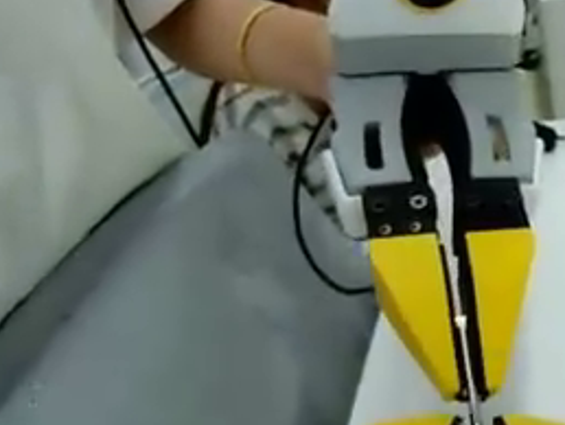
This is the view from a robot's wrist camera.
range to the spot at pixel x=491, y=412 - 214 millimetres.
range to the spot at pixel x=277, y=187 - 338 millimetres.
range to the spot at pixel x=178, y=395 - 245 millimetres.
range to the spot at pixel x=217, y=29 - 360 millimetres.
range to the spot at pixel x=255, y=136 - 340 millimetres.
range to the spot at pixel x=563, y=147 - 425 millimetres.
